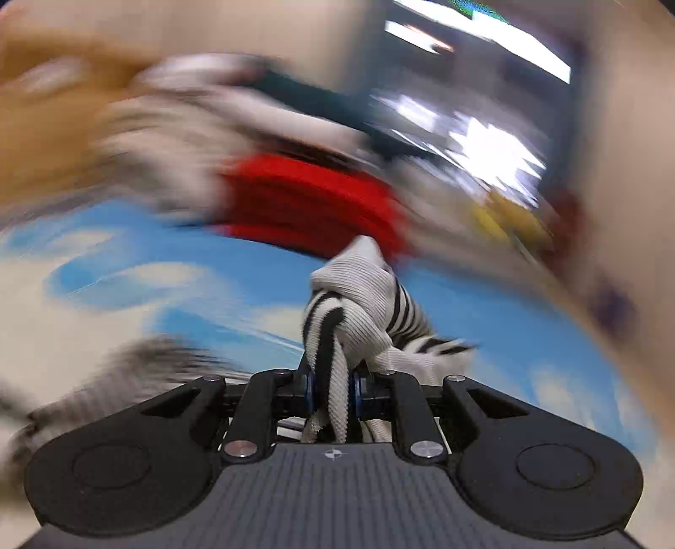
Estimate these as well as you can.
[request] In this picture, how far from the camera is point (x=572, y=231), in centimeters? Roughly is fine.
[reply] approx. 124 centimeters
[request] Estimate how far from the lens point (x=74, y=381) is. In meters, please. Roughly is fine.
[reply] approx. 0.28 meters
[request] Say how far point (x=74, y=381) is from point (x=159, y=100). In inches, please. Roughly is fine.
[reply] approx. 41 inches
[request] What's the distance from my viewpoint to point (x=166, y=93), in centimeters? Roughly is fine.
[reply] approx. 87 centimeters
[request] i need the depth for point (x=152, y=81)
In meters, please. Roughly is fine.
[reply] approx. 0.86 meters
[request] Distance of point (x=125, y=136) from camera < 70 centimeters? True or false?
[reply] false
